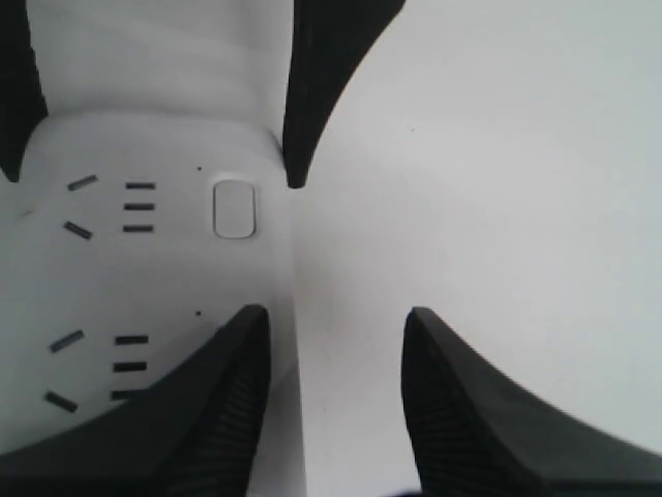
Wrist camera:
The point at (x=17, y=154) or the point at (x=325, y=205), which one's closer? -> point at (x=17, y=154)
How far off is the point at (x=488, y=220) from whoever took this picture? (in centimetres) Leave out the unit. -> 19.3
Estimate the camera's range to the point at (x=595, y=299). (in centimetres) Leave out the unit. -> 19.2
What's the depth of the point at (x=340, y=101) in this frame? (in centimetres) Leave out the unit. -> 19.6
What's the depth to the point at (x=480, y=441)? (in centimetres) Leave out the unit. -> 6.6
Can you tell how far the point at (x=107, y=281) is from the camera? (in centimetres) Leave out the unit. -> 12.4
